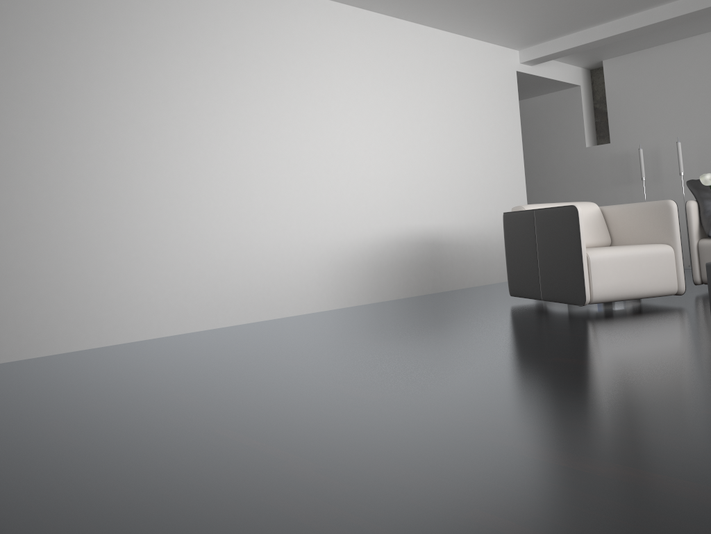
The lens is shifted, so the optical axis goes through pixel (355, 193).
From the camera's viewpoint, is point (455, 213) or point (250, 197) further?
point (455, 213)

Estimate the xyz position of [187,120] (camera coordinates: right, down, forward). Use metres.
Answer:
(-1.13, -0.49, 4.09)

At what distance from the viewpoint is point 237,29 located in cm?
441

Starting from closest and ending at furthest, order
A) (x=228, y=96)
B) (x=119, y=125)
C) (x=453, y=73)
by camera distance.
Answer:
(x=119, y=125) < (x=228, y=96) < (x=453, y=73)

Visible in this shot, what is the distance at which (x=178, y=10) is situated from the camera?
4117mm

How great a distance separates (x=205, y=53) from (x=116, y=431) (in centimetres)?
291

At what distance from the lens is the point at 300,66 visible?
4.76 metres

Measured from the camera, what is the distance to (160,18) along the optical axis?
4028 mm

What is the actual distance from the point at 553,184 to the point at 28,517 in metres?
7.47

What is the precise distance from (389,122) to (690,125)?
3644mm

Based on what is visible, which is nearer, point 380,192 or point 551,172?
point 380,192

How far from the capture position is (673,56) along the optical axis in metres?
6.84

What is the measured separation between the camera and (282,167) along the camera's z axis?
4.56 m

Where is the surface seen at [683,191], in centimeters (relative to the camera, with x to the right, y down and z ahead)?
(347, -2, 647)

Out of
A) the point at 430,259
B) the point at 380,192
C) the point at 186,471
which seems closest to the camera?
the point at 186,471

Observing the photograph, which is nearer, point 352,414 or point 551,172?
point 352,414

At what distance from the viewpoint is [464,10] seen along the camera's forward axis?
5.47 metres

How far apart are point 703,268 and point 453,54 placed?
2.96 metres

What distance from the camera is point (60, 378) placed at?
2738 mm

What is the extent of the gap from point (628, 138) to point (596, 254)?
13.4 ft

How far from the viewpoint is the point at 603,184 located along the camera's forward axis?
7448 millimetres

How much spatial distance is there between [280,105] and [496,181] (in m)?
2.70

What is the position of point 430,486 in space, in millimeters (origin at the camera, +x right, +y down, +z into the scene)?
(161, 632, 1321)
